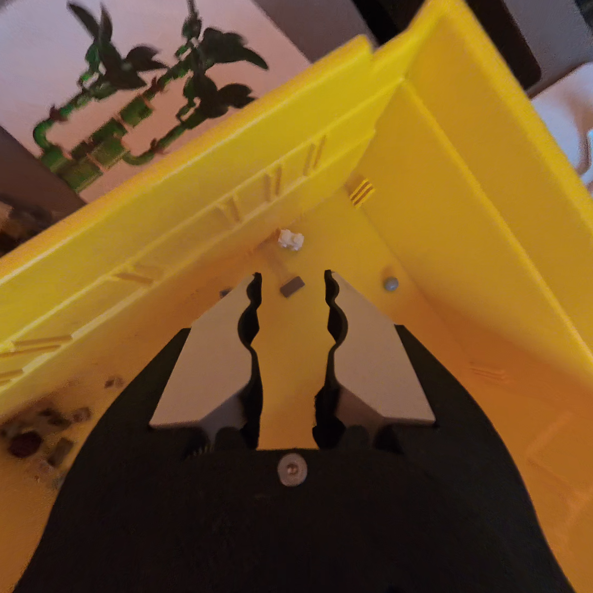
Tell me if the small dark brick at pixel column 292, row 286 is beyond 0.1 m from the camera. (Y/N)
Y
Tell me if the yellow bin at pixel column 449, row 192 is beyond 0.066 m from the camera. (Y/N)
Y
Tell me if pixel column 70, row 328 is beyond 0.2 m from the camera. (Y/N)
N
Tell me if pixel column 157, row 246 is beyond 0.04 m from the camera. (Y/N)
Y
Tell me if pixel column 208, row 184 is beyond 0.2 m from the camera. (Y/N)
N
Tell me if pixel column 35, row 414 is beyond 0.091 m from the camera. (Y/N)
Y
